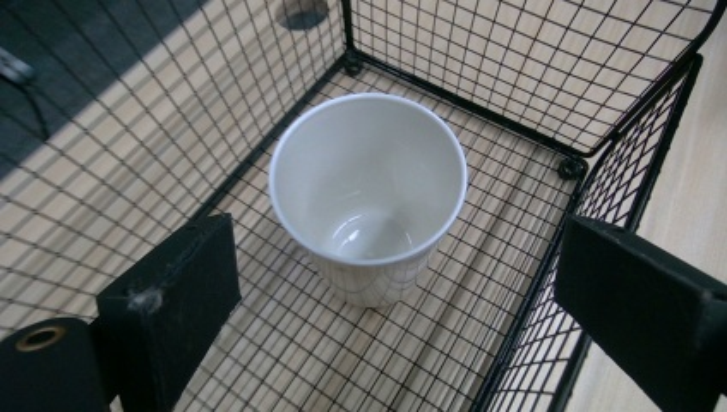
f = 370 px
> Depth to the surface at (247, 30), please. Measure in cm. Number only.
32.9
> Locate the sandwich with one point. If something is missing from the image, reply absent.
absent
> Locate the cup with one point. If something is missing from the image, reply absent.
(369, 193)
> Estimate depth: the surface at (247, 45). Measure in cm. Number only.
32.1
